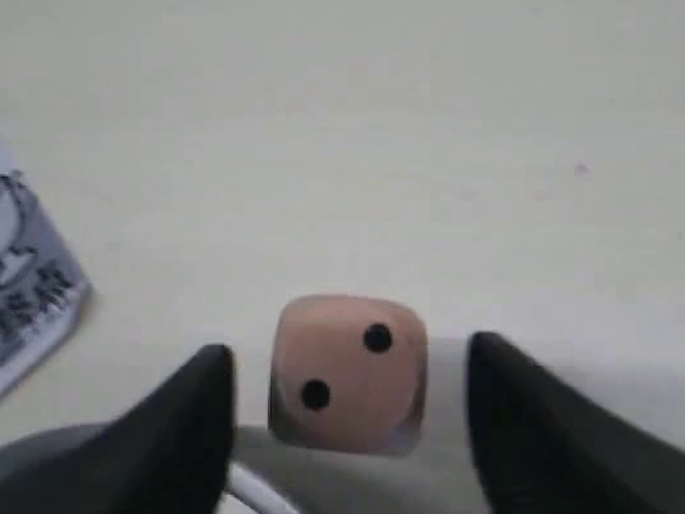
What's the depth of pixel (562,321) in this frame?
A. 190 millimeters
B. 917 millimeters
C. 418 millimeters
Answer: A.
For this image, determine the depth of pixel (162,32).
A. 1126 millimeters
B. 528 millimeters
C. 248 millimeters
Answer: C.
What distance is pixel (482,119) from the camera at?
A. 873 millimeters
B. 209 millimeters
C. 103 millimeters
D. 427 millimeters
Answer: B.
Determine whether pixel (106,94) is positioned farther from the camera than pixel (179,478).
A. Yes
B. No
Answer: A.
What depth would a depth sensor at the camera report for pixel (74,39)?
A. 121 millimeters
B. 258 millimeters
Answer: B.
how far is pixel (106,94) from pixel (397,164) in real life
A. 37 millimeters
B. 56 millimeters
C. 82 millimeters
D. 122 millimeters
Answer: D.
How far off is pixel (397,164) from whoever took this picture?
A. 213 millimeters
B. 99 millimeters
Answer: A.
